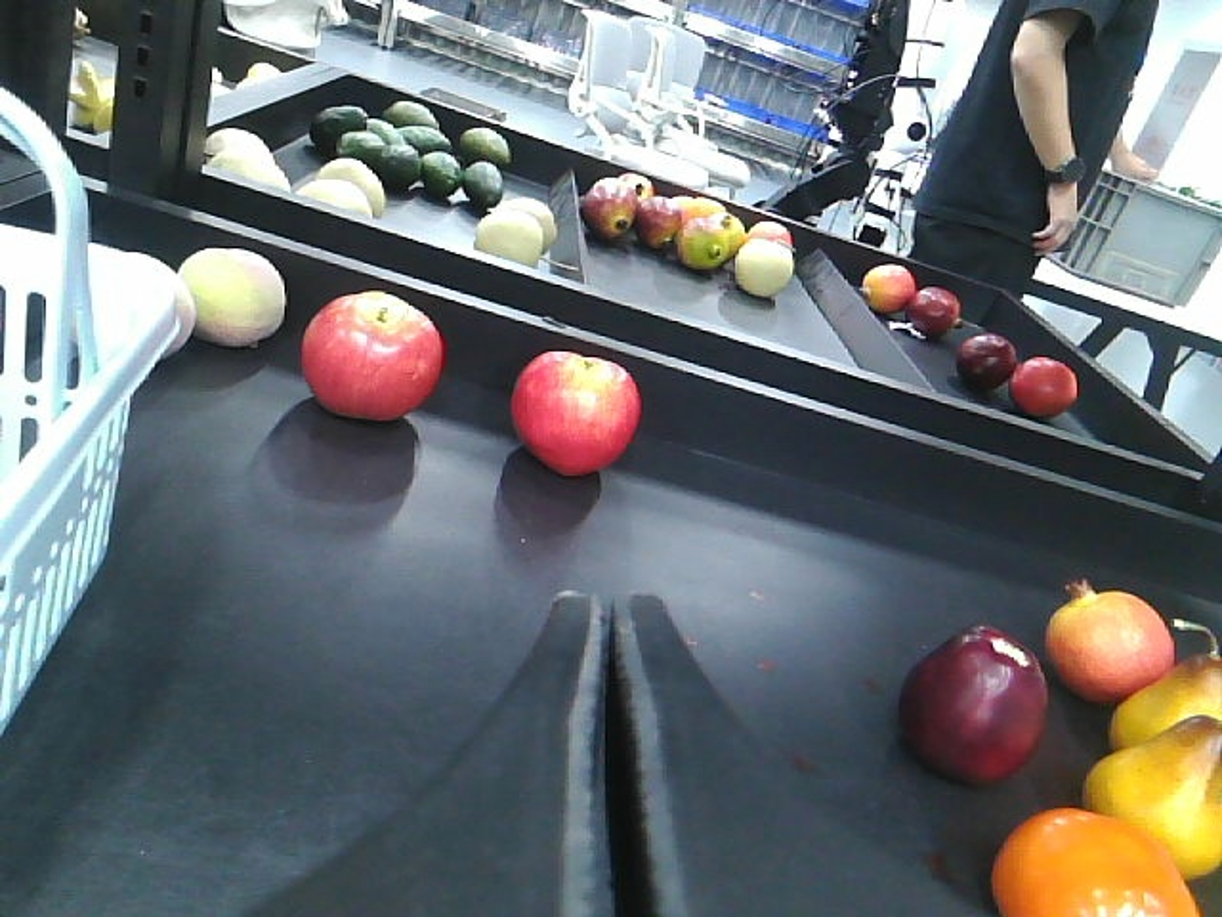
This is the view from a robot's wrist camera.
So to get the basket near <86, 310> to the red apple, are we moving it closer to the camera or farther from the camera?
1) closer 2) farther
2
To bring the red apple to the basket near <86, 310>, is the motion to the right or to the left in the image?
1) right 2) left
2
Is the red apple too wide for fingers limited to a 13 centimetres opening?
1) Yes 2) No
2
